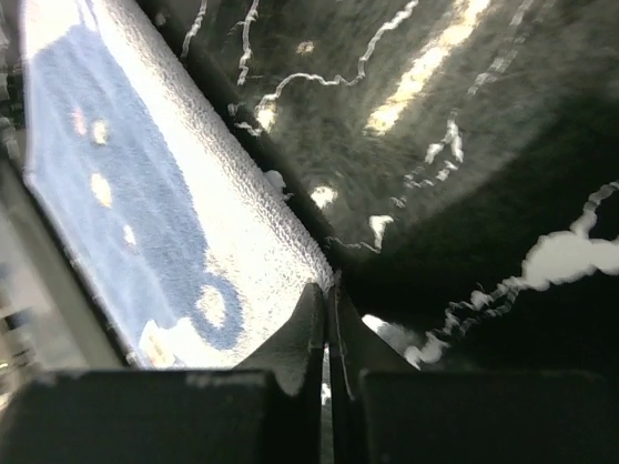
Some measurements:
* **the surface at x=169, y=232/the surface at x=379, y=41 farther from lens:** The surface at x=169, y=232.
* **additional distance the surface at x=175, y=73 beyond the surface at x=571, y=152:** 3.3 inches.
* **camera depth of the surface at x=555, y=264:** 3.7 inches.
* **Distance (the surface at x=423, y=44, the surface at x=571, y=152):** 1.6 inches.
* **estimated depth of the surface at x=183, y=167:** 7.1 inches.
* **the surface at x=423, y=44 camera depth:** 4.0 inches.
